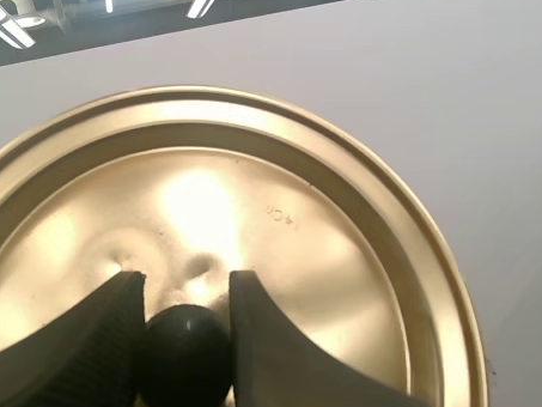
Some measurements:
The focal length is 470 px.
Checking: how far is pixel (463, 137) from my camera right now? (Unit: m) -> 0.519 meters
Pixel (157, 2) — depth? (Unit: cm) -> 371.4 centimeters
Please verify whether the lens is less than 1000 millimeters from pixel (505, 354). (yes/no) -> Yes
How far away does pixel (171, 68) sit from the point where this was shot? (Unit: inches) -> 16.5 inches
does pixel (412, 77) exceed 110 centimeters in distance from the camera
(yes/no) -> No
